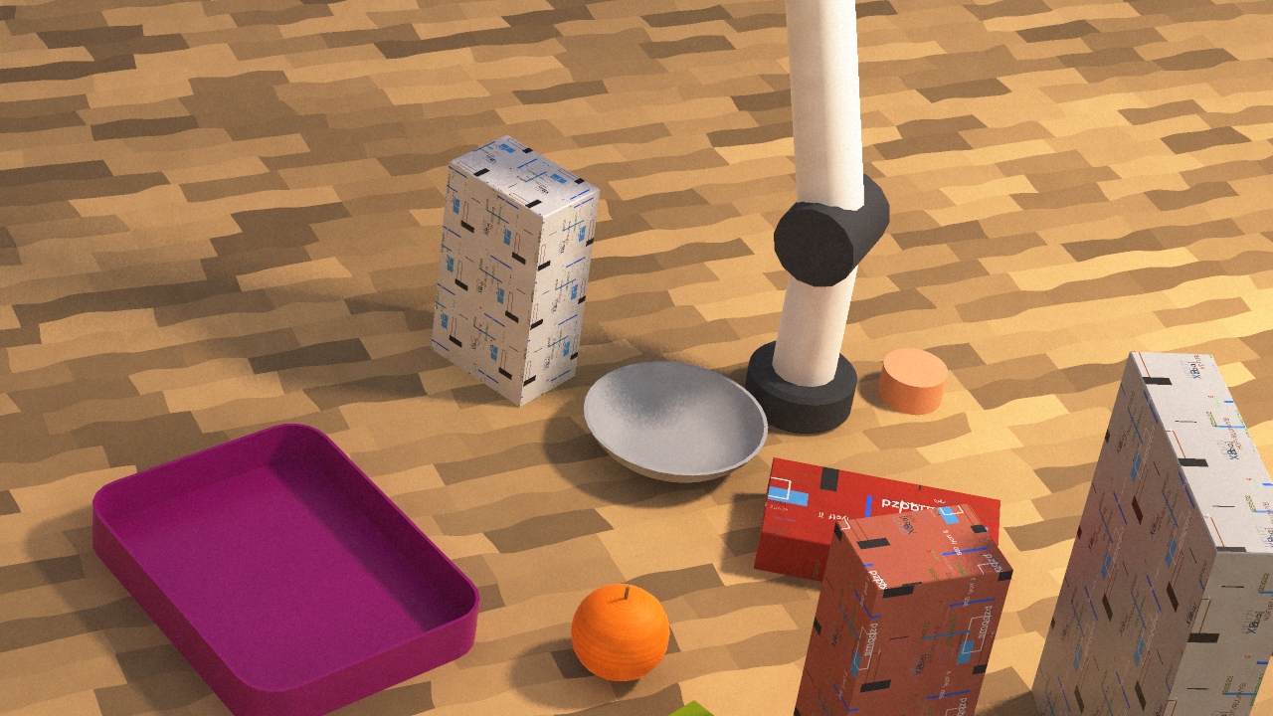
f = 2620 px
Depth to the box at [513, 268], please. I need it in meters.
Around 1.95m
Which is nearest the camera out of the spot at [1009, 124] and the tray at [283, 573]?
The tray at [283, 573]
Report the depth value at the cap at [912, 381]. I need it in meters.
Around 2.05m
